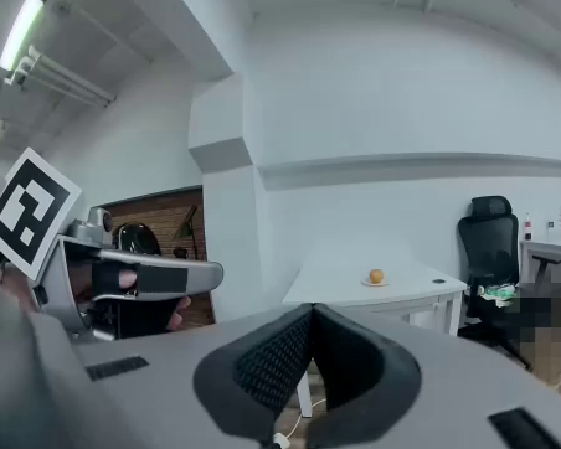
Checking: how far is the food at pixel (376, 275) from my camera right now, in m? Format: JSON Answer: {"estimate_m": 0.775}
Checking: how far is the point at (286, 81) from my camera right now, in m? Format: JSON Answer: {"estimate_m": 1.147}
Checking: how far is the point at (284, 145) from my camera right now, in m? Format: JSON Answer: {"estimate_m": 1.164}
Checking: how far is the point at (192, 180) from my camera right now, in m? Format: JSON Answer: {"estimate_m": 1.376}
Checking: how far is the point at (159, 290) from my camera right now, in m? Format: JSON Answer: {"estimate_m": 0.123}
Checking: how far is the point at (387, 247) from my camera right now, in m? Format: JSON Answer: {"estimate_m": 1.150}
